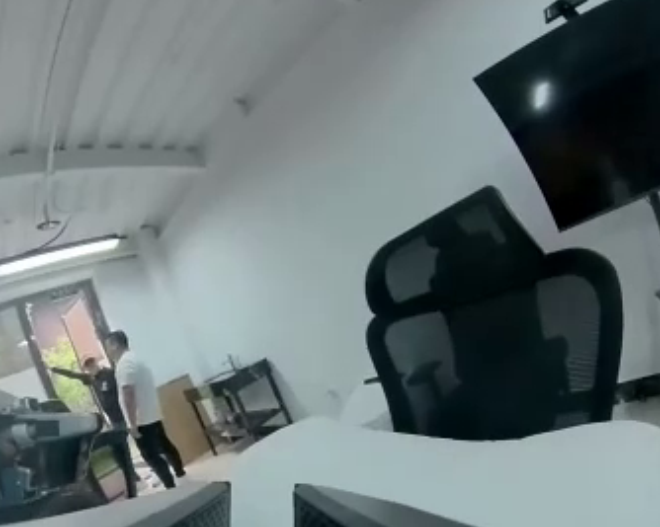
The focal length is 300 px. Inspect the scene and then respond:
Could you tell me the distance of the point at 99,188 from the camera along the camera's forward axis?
2.273m

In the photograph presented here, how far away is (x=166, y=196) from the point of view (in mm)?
3011

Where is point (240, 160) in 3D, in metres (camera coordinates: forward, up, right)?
(2.460, 0.880, -0.712)

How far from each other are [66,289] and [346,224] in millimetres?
3275

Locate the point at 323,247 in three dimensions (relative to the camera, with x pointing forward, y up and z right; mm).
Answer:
(2160, 113, -47)

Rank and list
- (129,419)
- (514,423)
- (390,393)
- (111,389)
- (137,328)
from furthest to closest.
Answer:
(137,328) → (111,389) → (129,419) → (390,393) → (514,423)

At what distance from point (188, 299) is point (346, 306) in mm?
1973

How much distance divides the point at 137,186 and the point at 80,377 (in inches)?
83.81

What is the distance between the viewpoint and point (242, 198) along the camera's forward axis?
2.498m

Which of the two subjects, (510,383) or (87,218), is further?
(87,218)

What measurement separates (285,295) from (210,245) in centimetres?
100.4

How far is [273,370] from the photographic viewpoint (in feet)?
8.381

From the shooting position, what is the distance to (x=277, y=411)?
2.517 m

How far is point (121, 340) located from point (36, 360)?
130.7cm

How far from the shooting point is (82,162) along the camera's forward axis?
1781 millimetres

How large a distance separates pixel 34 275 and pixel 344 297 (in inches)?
132.50

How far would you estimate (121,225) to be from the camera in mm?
2978

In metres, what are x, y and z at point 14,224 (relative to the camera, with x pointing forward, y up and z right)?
(1.819, 0.575, -2.685)

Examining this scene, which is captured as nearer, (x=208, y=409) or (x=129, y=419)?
(x=129, y=419)

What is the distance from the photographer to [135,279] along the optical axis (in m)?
3.221

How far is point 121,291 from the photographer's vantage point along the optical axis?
3069 millimetres

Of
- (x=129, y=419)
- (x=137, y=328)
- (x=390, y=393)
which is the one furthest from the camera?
(x=137, y=328)

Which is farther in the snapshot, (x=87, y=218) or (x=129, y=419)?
(x=87, y=218)
